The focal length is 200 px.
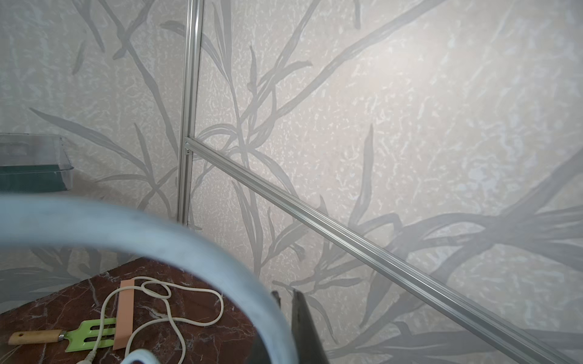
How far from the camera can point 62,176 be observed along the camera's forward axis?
1.438 ft

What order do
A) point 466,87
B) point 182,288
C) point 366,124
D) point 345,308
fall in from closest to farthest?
point 466,87 < point 366,124 < point 345,308 < point 182,288

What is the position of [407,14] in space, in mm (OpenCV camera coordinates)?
(193, -248, 321)

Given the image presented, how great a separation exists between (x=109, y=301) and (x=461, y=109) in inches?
35.11

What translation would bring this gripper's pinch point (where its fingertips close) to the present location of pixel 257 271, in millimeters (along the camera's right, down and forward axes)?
(-84, 202, 536)

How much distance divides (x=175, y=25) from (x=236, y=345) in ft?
2.760

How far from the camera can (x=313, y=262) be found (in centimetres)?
50.8

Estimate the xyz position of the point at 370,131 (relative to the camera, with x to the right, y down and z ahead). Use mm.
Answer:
(161, -90, 383)

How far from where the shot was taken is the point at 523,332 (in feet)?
0.989

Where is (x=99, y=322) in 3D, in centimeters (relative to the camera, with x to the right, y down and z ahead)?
(-46.7, 32.7, 51.4)

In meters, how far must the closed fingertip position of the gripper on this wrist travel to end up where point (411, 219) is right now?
0.355

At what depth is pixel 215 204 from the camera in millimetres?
702

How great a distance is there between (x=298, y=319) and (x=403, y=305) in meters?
0.433

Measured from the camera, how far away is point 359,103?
0.387 metres

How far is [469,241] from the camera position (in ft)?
1.062

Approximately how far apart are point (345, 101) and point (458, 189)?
23.7 centimetres

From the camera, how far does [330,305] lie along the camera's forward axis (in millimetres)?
499

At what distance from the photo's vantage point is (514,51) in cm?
26.5

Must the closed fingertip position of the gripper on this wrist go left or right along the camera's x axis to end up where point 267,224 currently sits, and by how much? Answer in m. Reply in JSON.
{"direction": "left", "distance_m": 0.051}

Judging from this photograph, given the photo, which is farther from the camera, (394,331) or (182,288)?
(182,288)

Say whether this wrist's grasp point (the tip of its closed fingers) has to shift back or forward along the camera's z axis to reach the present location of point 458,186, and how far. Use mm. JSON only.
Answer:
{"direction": "forward", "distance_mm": 226}

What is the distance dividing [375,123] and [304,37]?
0.226 meters

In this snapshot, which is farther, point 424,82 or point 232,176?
point 232,176

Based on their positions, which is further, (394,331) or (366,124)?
(394,331)

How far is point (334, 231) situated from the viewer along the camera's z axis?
422 millimetres

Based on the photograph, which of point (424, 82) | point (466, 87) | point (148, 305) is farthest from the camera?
point (148, 305)

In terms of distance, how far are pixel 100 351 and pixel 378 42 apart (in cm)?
83.9
